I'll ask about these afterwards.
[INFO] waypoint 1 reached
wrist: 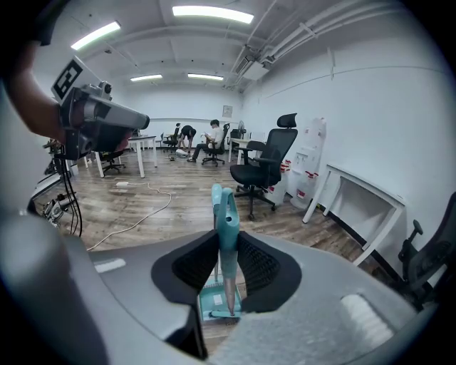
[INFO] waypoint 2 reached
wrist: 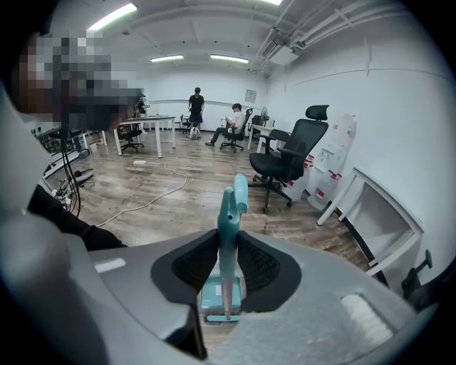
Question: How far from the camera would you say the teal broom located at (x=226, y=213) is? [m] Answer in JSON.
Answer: {"estimate_m": 0.10}

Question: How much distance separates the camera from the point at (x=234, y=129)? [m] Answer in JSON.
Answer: {"estimate_m": 2.45}

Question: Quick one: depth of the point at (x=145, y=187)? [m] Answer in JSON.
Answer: {"estimate_m": 1.11}

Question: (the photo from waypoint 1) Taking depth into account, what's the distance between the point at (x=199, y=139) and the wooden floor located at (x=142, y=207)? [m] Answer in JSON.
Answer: {"estimate_m": 4.25}

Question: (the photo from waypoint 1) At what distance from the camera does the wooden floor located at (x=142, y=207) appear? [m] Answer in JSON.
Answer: {"estimate_m": 1.05}

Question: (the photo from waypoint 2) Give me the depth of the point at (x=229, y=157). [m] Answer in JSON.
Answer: {"estimate_m": 2.33}

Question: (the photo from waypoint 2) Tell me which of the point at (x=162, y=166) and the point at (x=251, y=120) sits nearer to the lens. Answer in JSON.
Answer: {"estimate": "point at (x=162, y=166)"}

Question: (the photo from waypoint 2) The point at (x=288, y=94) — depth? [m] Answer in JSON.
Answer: {"estimate_m": 2.31}

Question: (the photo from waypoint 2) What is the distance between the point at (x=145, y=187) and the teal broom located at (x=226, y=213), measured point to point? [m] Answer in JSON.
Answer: {"estimate_m": 1.43}

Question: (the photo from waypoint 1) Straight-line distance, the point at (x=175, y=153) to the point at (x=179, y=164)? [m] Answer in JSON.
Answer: {"estimate_m": 1.16}

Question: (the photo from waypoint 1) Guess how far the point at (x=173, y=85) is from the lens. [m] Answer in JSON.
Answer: {"estimate_m": 3.42}

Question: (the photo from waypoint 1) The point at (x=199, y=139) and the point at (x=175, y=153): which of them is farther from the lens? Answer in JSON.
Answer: {"estimate": "point at (x=199, y=139)"}

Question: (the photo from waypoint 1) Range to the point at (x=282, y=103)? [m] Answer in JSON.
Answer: {"estimate_m": 2.00}

